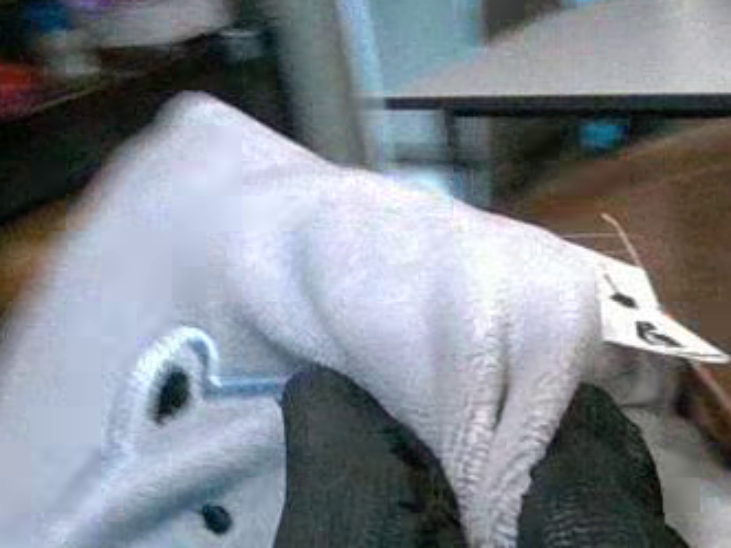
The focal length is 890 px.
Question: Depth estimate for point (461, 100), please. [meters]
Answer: 0.986

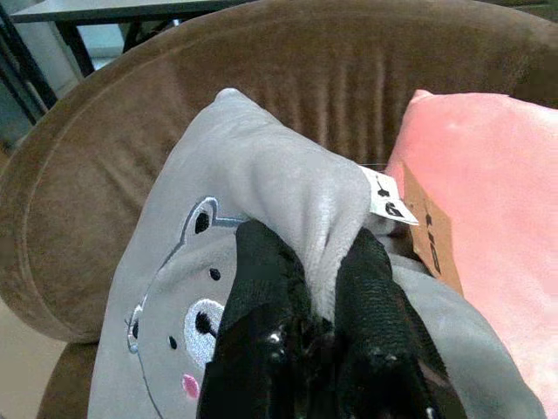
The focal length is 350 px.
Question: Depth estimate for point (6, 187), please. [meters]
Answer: 0.424

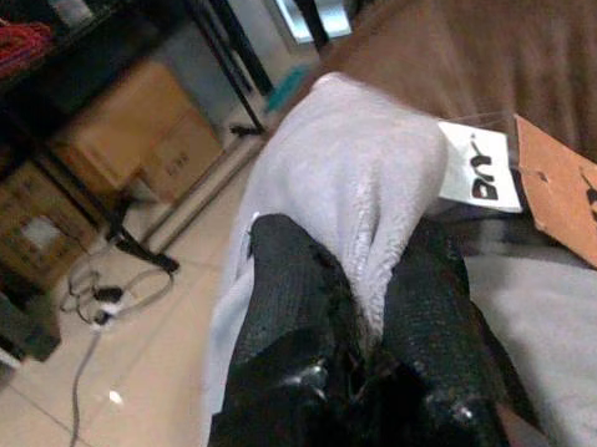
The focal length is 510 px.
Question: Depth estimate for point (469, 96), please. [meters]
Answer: 0.528

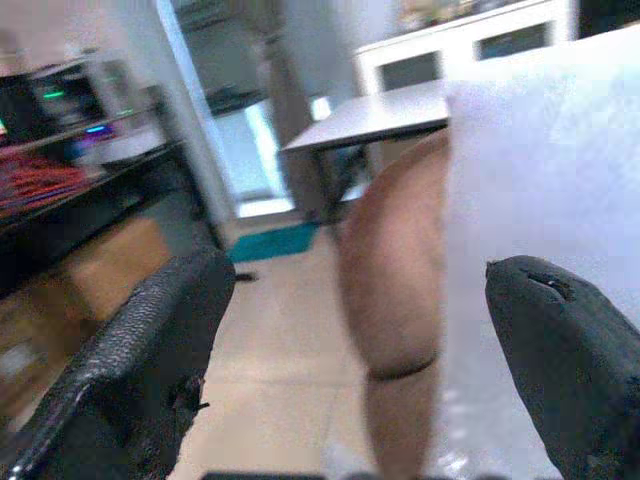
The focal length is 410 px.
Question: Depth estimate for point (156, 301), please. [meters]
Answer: 0.069

